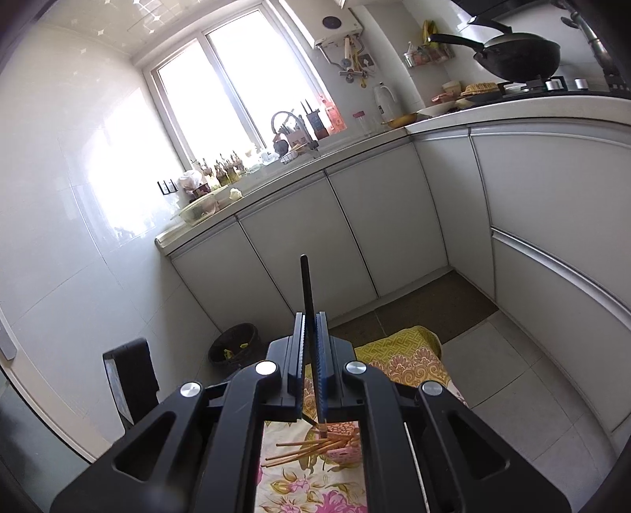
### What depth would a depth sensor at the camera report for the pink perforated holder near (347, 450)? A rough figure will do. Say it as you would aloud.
thirty-one centimetres

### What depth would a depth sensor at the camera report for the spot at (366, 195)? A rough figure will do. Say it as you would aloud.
ninety-six centimetres

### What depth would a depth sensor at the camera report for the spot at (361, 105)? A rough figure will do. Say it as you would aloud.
one hundred twenty-six centimetres

